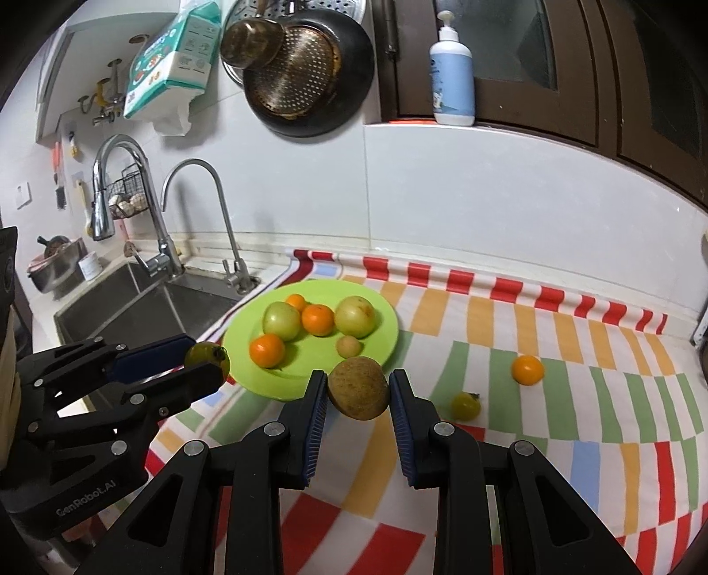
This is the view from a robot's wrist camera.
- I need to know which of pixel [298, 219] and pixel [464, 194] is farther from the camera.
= pixel [298, 219]
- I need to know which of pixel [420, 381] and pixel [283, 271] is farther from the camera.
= pixel [283, 271]
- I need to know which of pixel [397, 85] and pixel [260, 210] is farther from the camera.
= pixel [260, 210]
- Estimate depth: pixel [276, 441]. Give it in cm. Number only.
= 7.2
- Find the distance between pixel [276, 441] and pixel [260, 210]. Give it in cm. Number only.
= 50.9
